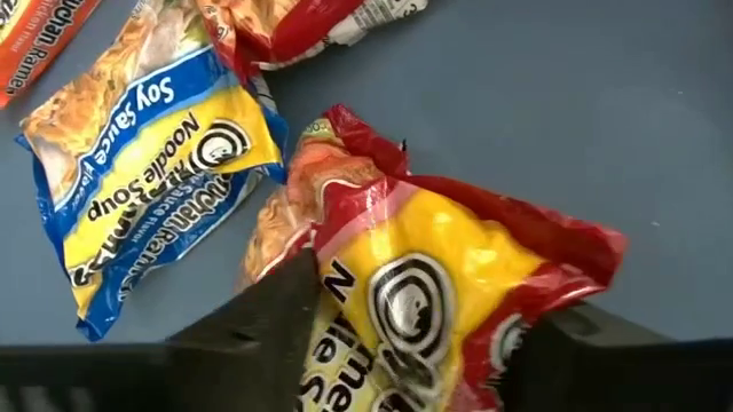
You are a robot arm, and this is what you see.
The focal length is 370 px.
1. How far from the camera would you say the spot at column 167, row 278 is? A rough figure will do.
17 cm.
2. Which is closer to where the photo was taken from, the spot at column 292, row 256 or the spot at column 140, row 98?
The spot at column 292, row 256.
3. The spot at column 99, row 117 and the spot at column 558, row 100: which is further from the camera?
The spot at column 99, row 117.
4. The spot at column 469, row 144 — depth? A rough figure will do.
13 cm.
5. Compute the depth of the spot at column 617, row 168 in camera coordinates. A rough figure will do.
11 cm.
